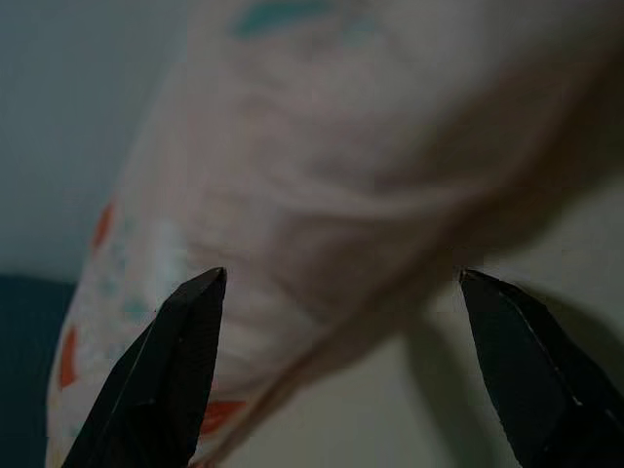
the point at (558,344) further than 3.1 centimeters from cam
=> yep
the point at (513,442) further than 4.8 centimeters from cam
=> yep
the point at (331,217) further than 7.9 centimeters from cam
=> yep
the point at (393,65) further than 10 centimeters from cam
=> nope
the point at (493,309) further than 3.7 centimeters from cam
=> yep
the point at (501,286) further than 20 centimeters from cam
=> nope
